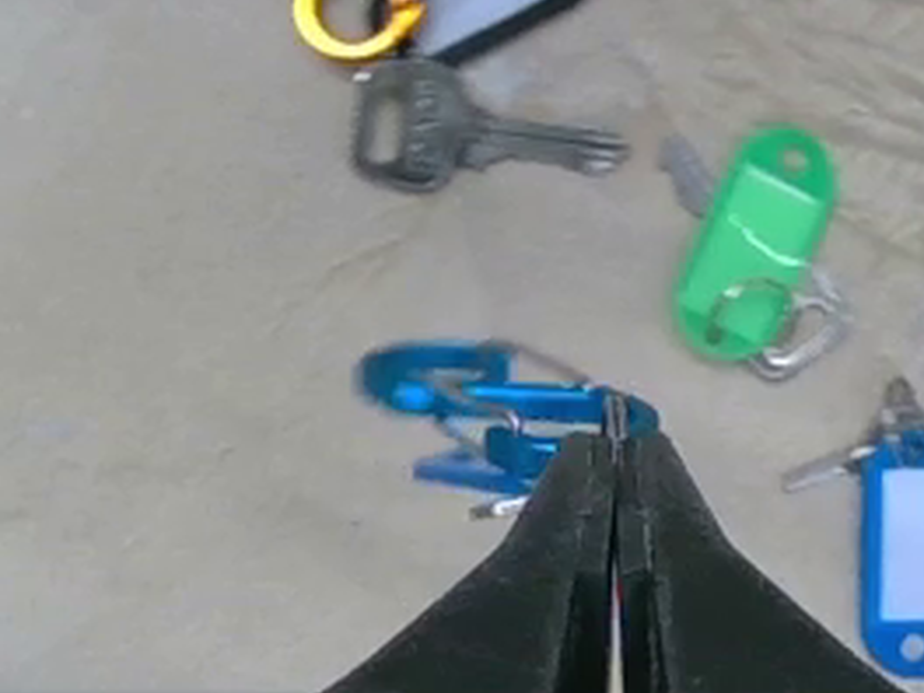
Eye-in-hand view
Q1. Exceeds 4 cm in width: the green tag? (yes/no)
A1. no

Q2. What's the distance to the green tag from the camera position? Use a full sentence.
A2. In camera coordinates, the green tag has a depth of 27.1 cm.

Q3. Please tell me how long the green tag is. Use a full sentence.
A3. The physical length of the green tag comes to roughly 4.9 cm.

